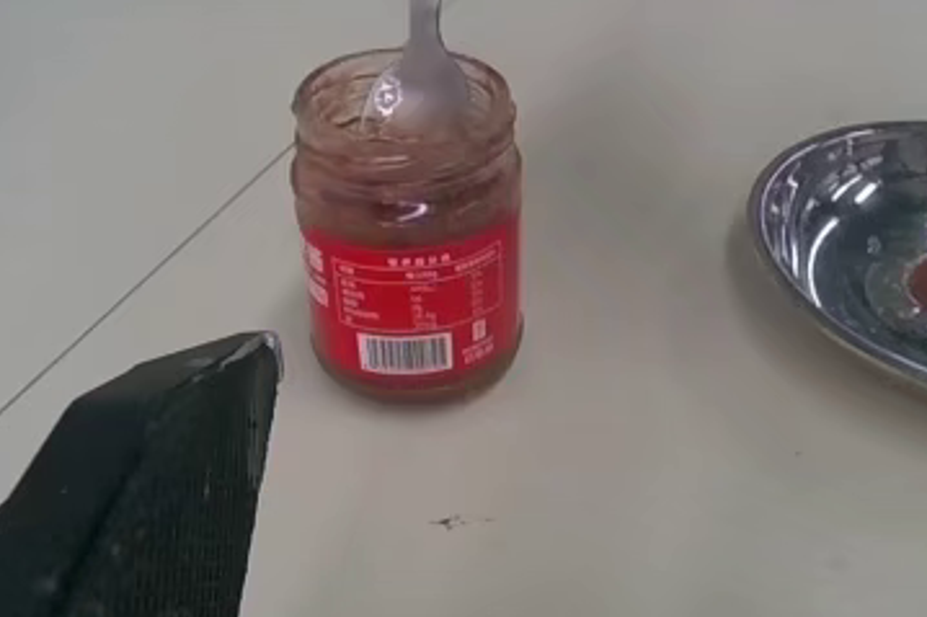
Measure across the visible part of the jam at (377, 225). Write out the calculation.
Actual size: about 5.3 cm
Endpoints: (300, 225), (517, 225)
Size in pixels = 517 - 300 = 217 px
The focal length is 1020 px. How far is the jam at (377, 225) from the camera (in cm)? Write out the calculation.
Depth = focal length * actual size / size in pixels = 1020 * 5.3 / 217 = 24.9 cm
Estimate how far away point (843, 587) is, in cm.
23.0
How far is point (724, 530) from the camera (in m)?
0.243
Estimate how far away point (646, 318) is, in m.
0.305
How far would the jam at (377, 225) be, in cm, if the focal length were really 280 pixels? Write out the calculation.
Depth = focal length * actual size / size in pixels = 280 * 5.3 / 217 = 6.8 cm
